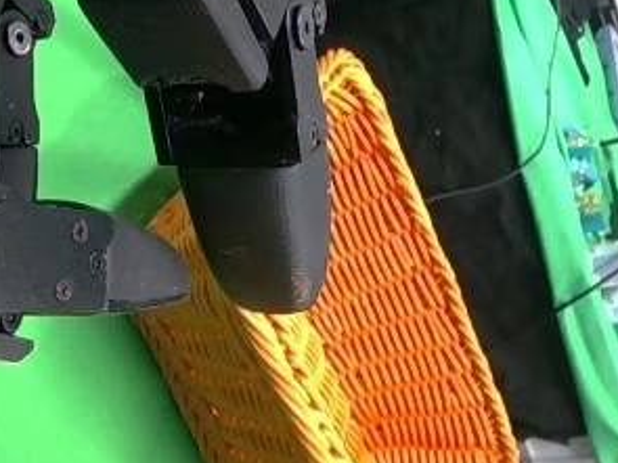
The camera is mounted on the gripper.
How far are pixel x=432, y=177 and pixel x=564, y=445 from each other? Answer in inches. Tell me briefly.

Measured in 3D, the distance from pixel x=432, y=177 to pixel x=564, y=445 is 15.6 in.

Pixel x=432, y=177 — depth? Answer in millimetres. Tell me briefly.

Seen from the camera, pixel x=432, y=177 lies at a depth of 923 mm.

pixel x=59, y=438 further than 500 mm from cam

Nope.

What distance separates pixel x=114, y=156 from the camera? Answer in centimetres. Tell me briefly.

Measured from the camera, pixel x=114, y=156 is 37.5 cm away.

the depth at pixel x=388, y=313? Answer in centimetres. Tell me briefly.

From where the picture was taken, pixel x=388, y=313 is about 49.3 cm away.

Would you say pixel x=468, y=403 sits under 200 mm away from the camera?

Nope.

